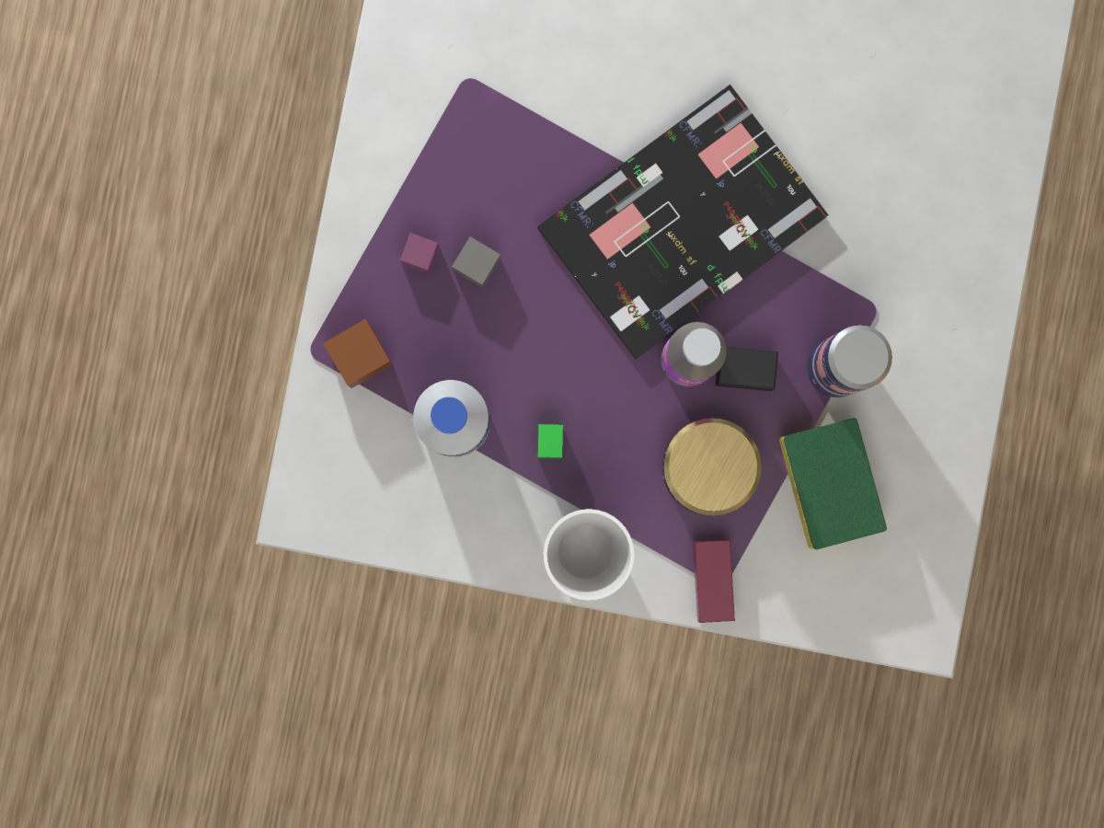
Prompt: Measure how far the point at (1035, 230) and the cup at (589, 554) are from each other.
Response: 0.95 metres

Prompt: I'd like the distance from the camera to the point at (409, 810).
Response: 2.40 metres

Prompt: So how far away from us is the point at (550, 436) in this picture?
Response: 1.73 metres

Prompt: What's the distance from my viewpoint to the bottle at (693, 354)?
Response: 1.62 metres

